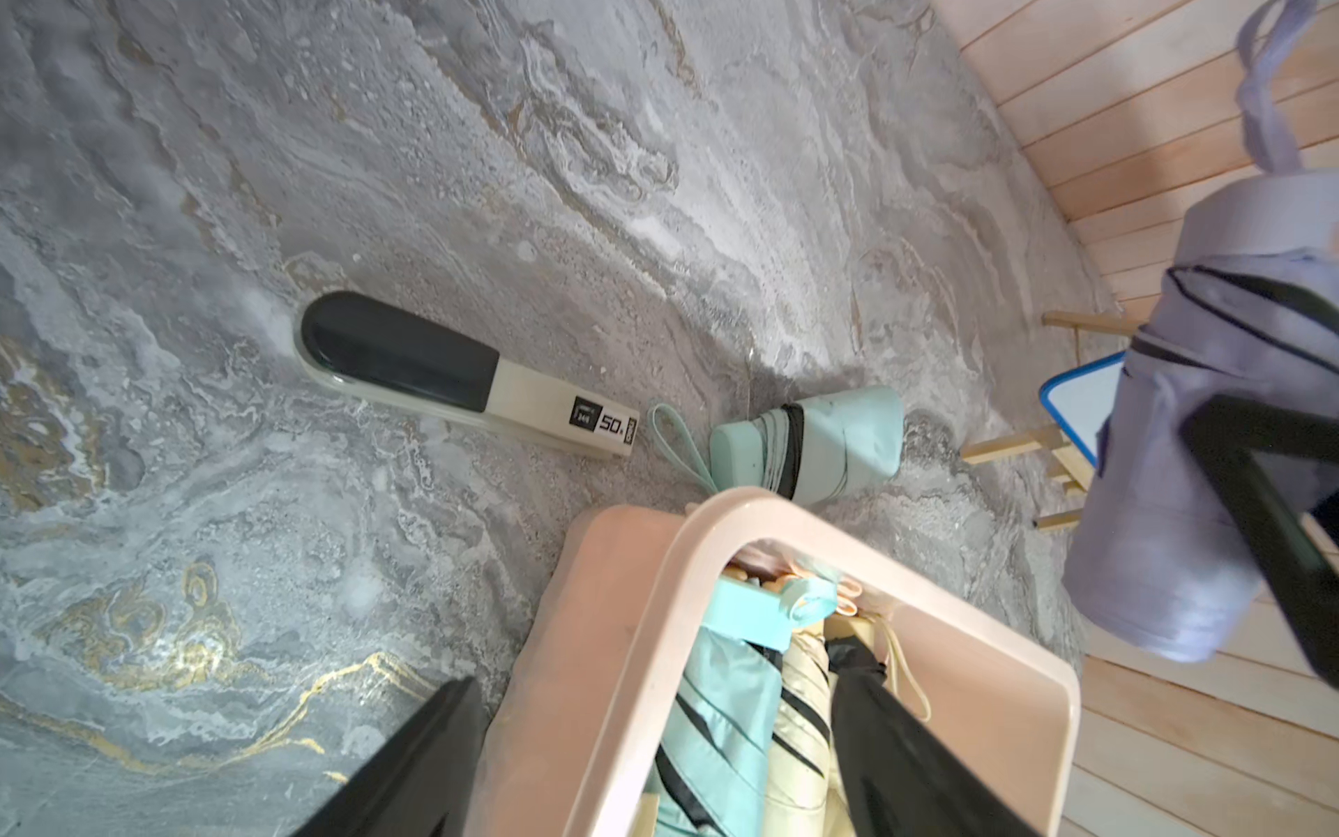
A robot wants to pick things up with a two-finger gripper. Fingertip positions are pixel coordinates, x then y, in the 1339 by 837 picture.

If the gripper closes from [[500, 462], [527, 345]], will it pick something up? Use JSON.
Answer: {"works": true}

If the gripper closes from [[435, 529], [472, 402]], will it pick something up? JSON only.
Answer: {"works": false, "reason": "finger_hits_object"}

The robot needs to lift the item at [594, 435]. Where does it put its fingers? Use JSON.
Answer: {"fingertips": [[478, 453], [512, 338]]}

